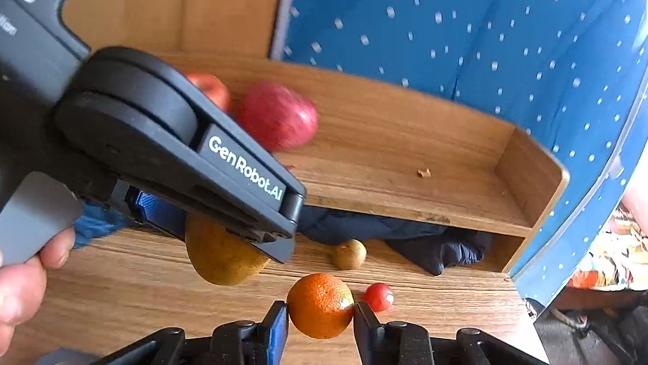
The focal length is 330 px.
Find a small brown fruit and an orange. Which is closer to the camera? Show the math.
Small brown fruit: pixel (348, 255), depth ~ 29.0 cm
Orange: pixel (320, 304), depth ~ 13.2 cm
Compare the depths: 13.2 < 29.0
Answer: orange
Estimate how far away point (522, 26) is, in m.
0.255
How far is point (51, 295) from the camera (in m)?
0.202
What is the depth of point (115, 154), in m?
0.078
